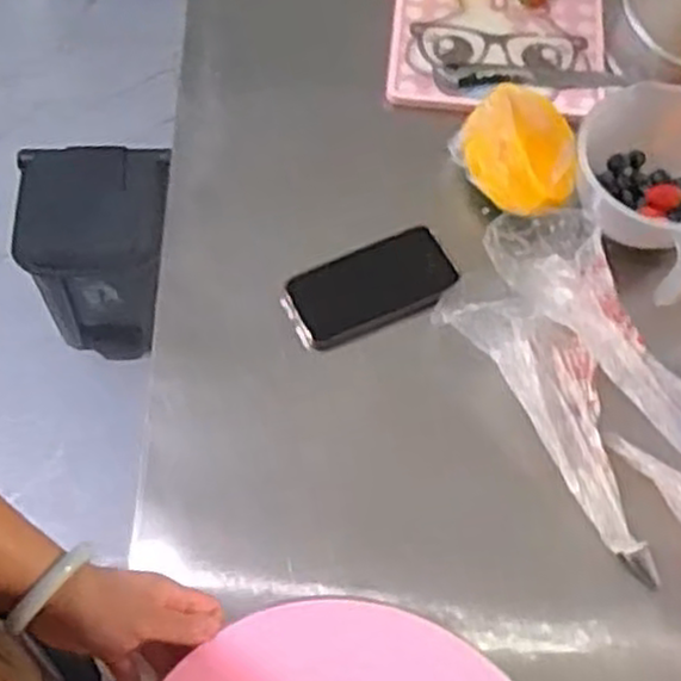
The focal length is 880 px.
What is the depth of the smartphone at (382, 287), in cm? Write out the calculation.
Edge pixels: (293, 322), (448, 257)
Physical span across the view ≈ 16.0 cm
Apparent span = √((448 − 293)² + (322 − 257)²) = 168 px
Depth = focal length × physical span / apparent span = 880 × 16.0 / 168 = 83.8 cm
